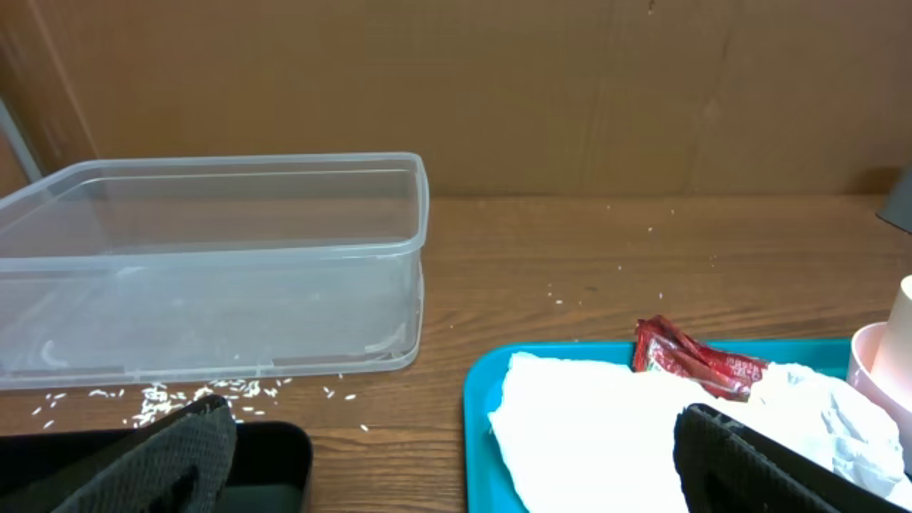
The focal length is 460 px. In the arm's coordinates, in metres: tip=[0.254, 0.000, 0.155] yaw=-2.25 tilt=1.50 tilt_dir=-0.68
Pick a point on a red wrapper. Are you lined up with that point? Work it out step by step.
Red wrapper: pixel (673, 354)
Where the gripper would land if it went straight down: below the image
Error right in the image ≈ 0.150 m
Error up in the image ≈ 0.176 m
Image right, in the arm's axes = (cos(yaw), sin(yaw)) = (cos(-2.25), sin(-2.25)) = (-0.628, -0.778)
Image up, in the arm's axes = (-sin(yaw), cos(yaw)) = (0.778, -0.628)
Move = error right × image right + error up × image up = 0.150 × (-0.628, -0.778) + 0.176 × (0.778, -0.628) = (0.043, -0.227) m
Target = tip + move = (0.254, 0.000) + (0.043, -0.227) = (0.297, -0.227) m
Distance to move = √(0.043² + (-0.227)²) = 0.231 m
Lined up (within 0.02 m)? 0.231 ≥ 0.02, so no
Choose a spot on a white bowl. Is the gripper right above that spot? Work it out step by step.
White bowl: pixel (865, 341)
Where the gripper would land if it went straight down: below the image
Error right in the image ≈ 0.260 m
Error up in the image ≈ 0.161 m
Image right, in the arm's axes = (cos(yaw), sin(yaw)) = (cos(-2.25), sin(-2.25)) = (-0.628, -0.778)
Image up, in the arm's axes = (-sin(yaw), cos(yaw)) = (0.778, -0.628)
Move = error right × image right + error up × image up = 0.260 × (-0.628, -0.778) + 0.161 × (0.778, -0.628) = (-0.038, -0.303) m
Target = tip + move = (0.254, 0.000) + (-0.038, -0.303) = (0.216, -0.303) m
Distance to move = √((-0.038)² + (-0.303)²) = 0.305 m
Lined up (within 0.02 m)? 0.305 ≥ 0.02, so no
